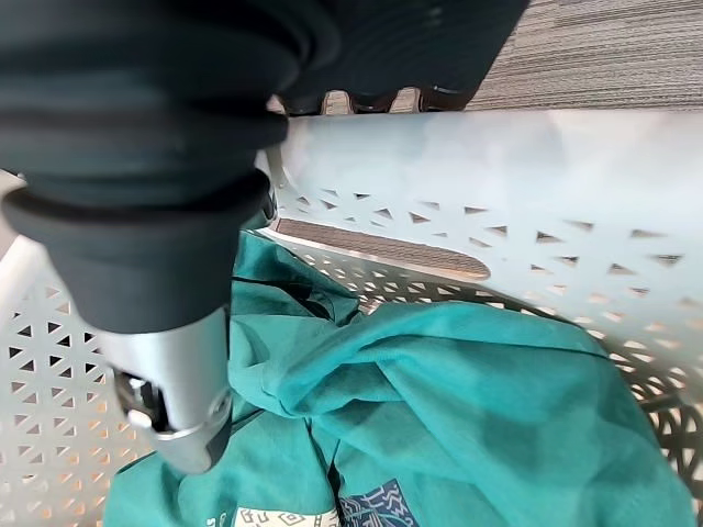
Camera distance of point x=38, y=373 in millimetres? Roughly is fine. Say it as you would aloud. one hundred eighty millimetres
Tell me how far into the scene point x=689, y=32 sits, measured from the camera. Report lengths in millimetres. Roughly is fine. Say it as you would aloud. five hundred ninety-nine millimetres
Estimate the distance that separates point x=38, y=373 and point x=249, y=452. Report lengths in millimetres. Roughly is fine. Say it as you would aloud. one hundred nineteen millimetres
